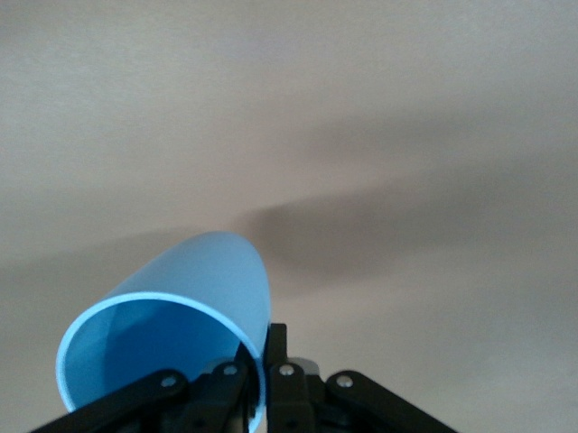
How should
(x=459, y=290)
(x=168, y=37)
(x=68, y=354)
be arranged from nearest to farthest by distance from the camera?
(x=68, y=354) < (x=168, y=37) < (x=459, y=290)

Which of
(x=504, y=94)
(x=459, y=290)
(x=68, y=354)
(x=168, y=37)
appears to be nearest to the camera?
(x=68, y=354)

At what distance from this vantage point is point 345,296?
1.062 ft

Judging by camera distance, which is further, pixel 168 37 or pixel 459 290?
pixel 459 290

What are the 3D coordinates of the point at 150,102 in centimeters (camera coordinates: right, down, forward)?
(-10.5, -8.6, 25.9)

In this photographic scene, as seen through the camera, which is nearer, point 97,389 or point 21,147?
point 97,389

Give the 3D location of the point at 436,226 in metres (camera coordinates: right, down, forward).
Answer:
(0.127, 0.008, 0.305)

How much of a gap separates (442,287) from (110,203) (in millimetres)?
302

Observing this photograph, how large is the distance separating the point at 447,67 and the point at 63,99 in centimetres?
28.7

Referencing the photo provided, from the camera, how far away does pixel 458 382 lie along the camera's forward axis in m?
0.367

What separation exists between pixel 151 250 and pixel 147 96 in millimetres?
125

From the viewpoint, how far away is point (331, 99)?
0.265 m

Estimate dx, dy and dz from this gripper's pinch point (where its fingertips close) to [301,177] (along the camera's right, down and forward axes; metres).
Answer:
(0.019, -0.093, 0.120)

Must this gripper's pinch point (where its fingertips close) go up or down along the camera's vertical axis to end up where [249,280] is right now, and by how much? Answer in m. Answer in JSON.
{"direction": "up", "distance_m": 0.031}

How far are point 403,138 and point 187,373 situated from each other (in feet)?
0.738

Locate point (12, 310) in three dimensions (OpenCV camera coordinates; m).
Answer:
(-0.251, 0.084, 0.311)

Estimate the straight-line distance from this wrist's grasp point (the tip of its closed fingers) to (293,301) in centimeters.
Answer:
16.0

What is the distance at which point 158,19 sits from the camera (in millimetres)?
241

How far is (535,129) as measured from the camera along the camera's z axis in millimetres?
281

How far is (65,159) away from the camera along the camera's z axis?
270 millimetres

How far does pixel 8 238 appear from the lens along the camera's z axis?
288 mm

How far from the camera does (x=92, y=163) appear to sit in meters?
0.272

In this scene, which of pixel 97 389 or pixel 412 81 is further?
pixel 412 81

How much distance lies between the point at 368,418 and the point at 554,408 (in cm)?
42.8

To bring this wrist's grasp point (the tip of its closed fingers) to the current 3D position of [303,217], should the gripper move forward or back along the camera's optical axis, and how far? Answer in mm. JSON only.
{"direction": "forward", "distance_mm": 132}

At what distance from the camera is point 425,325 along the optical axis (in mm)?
339

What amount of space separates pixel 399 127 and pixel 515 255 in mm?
167
